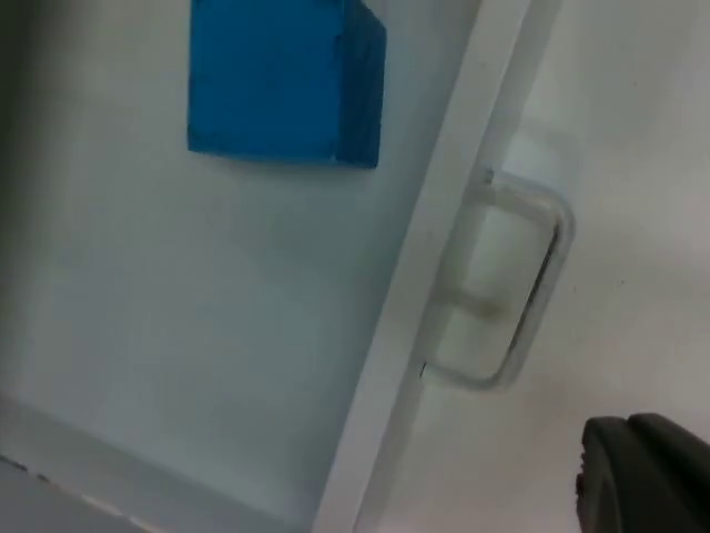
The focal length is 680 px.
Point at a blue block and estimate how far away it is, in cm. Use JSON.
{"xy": [286, 72], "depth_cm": 20.6}
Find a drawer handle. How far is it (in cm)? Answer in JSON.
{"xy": [526, 199], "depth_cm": 23.5}
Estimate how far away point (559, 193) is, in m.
0.231
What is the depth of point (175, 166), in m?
0.283
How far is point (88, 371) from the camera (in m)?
0.300
